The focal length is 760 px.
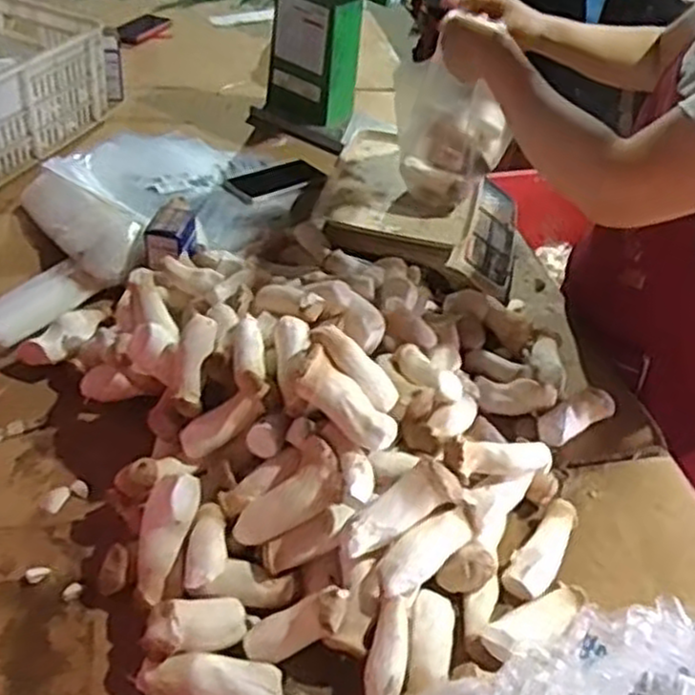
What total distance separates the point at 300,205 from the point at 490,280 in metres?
0.328

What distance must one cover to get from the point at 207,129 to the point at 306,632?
37.41 inches

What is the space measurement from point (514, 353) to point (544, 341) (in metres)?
0.040

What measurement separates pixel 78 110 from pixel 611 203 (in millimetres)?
873

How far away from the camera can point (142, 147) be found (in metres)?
1.205

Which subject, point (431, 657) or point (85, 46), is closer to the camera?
point (431, 657)

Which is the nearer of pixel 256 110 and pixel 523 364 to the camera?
pixel 523 364

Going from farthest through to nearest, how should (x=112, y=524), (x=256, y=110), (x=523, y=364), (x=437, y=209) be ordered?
1. (x=256, y=110)
2. (x=437, y=209)
3. (x=523, y=364)
4. (x=112, y=524)

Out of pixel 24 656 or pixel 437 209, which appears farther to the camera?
pixel 437 209

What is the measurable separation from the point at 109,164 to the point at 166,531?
2.257ft

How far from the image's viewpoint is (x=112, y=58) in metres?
1.272

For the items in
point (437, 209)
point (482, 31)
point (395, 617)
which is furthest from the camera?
point (437, 209)

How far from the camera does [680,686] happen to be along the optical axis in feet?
1.721

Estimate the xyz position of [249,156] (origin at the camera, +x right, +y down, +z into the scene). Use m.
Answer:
(-0.163, -0.319, 1.232)

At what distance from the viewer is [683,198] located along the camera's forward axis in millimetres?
725

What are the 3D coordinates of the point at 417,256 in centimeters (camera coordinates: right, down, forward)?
(9.5, -12.5, 101.3)

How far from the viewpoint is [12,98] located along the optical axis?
1.063 metres

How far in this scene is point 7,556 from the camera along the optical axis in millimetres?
703

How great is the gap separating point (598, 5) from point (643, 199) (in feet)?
7.295

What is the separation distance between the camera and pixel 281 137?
4.299 ft

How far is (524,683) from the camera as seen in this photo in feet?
1.872

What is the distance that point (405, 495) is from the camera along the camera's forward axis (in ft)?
2.176

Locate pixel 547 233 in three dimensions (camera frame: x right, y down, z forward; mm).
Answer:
(511, -294, 1914)
